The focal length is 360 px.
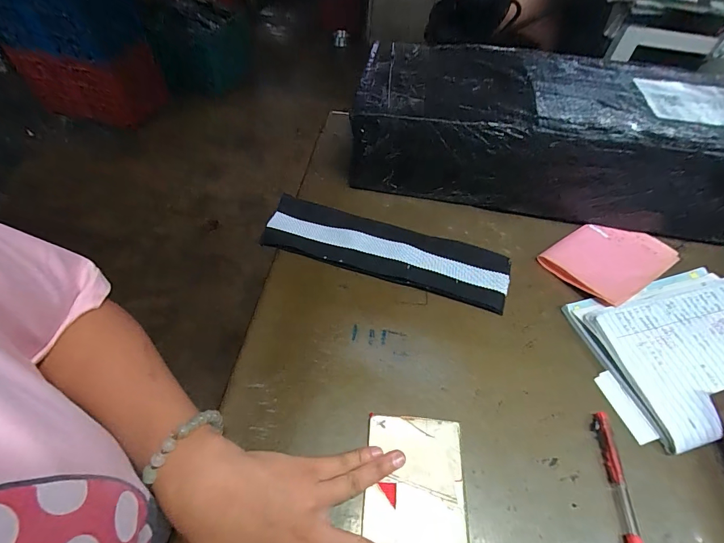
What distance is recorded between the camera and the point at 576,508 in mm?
284

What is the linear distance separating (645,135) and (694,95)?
13.4 cm

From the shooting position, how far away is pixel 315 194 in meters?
0.536

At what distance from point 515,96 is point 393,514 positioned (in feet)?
1.425

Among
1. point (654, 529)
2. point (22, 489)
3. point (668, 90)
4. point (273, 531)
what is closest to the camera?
point (22, 489)

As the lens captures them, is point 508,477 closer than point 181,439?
No

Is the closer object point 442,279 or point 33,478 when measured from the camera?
point 33,478

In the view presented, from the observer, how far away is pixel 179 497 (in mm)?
224

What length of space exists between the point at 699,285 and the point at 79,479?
0.568m

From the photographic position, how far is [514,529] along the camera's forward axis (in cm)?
27.3

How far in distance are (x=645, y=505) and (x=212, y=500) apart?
326 millimetres

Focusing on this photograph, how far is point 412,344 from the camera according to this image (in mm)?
363

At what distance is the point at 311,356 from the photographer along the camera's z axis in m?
0.353

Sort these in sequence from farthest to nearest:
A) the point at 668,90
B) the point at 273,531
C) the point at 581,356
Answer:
the point at 668,90 > the point at 581,356 > the point at 273,531

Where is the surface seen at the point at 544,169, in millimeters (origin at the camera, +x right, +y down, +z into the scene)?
(212, -118, 422)

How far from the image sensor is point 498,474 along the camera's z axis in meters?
0.296

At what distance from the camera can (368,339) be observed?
36.2 centimetres

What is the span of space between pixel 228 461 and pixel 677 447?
1.184ft

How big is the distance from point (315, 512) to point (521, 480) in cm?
16.9

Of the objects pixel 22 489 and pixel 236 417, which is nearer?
pixel 22 489

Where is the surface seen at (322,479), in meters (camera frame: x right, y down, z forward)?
(-0.028, 0.148, 0.259)

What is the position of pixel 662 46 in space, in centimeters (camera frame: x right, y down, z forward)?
(83.9, -62.8, 101.4)

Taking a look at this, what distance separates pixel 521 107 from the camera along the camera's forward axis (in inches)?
15.89
